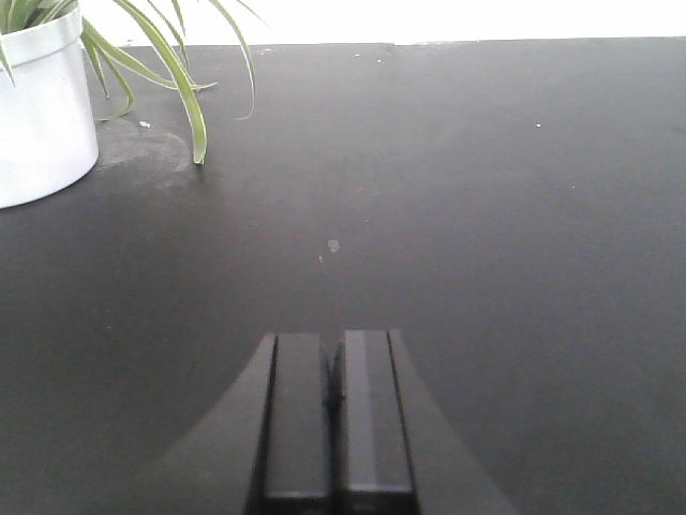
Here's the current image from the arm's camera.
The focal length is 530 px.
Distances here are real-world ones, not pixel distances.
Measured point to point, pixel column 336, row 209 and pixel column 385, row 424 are thirty-three centimetres apart.
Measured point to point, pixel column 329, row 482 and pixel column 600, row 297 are twenty-nine centimetres apart.
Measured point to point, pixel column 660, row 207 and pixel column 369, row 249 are twenty-two centimetres apart.
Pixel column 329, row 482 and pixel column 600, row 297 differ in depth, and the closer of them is pixel column 329, row 482.
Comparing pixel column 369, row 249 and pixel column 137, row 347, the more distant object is pixel column 369, row 249.
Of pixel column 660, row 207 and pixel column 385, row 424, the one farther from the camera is pixel column 660, row 207.
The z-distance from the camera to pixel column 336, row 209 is forty-one centimetres.
